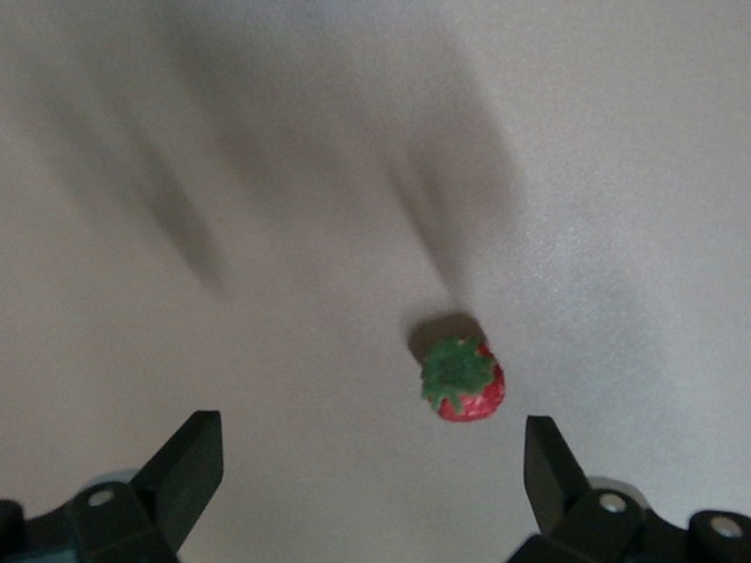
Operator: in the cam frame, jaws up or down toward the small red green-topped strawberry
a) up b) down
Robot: a)
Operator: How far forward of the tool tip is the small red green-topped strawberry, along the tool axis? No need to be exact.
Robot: 3 cm.
